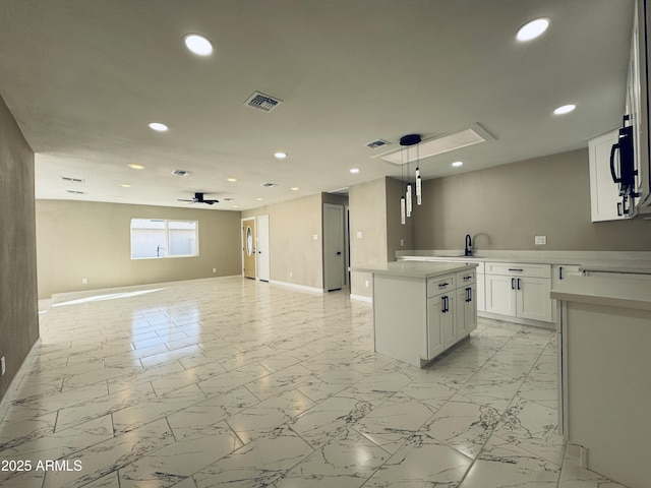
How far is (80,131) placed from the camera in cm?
295

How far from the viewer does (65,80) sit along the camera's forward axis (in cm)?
204

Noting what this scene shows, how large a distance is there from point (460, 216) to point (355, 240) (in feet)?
6.74

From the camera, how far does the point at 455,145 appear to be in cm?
376

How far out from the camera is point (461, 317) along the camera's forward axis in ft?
10.0

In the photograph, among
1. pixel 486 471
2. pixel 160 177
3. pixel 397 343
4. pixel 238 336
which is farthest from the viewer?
pixel 160 177

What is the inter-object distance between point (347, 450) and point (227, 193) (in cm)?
613

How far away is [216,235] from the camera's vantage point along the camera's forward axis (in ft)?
31.5

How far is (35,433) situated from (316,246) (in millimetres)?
5613

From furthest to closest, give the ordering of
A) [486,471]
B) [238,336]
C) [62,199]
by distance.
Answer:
1. [62,199]
2. [238,336]
3. [486,471]

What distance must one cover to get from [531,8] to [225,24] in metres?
1.66

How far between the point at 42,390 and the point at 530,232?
6.08 m

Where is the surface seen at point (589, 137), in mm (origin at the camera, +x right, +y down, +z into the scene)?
(3243, -1306, 3432)

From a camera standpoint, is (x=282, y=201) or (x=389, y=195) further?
(x=282, y=201)

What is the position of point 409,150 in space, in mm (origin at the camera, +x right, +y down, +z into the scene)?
(1173, -1301, 3904)

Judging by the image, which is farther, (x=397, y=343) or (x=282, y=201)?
(x=282, y=201)

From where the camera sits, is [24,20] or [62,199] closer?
[24,20]

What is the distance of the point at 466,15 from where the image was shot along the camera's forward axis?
1526 mm

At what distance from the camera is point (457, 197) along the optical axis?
5188mm

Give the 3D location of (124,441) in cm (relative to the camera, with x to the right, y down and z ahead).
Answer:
(-121, 119, 168)

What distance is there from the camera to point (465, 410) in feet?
6.38

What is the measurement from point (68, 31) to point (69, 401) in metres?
2.55

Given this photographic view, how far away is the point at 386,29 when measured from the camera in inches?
63.7
